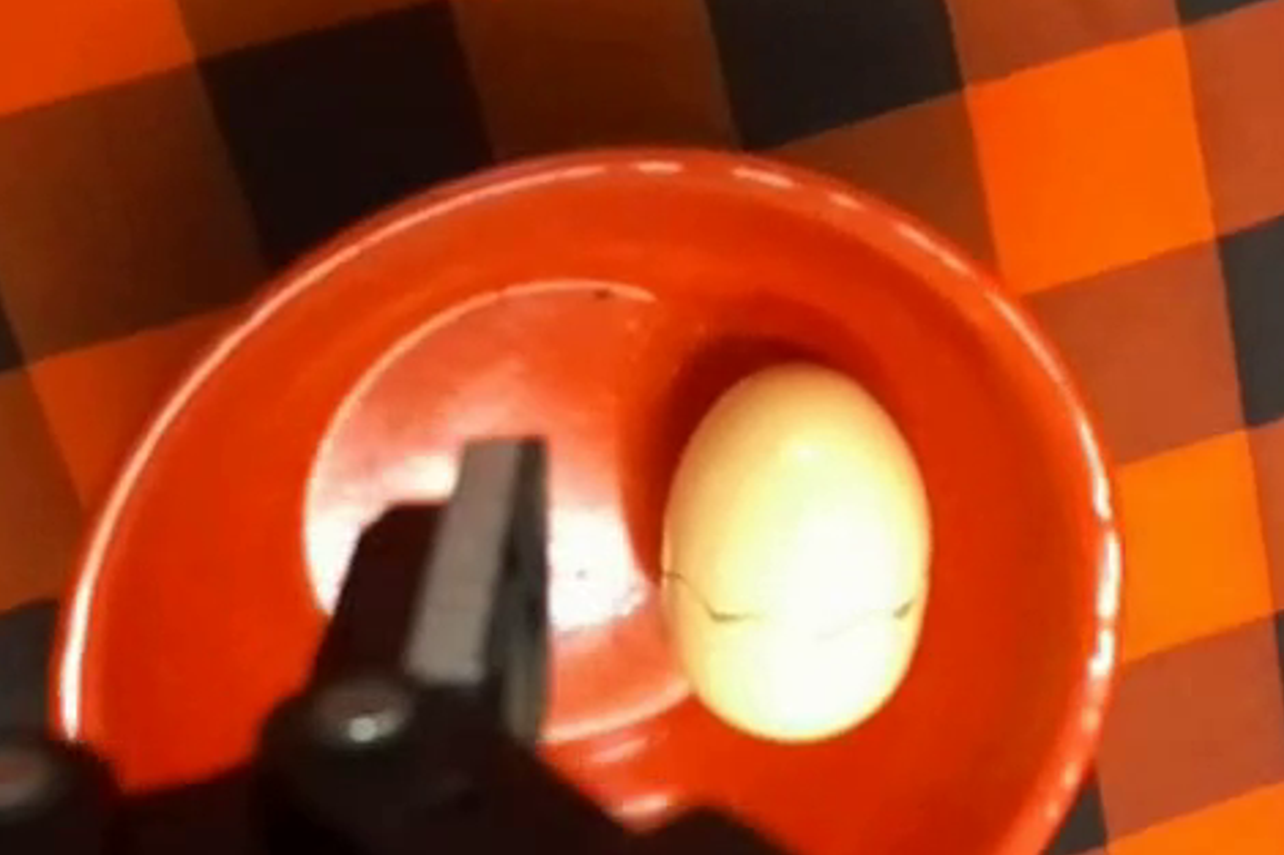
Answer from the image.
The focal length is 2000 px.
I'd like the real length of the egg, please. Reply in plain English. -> around 62 millimeters
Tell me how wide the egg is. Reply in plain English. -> About 44 millimeters.
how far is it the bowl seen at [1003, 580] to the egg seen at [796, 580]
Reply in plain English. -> Around 40 millimeters, point to point.
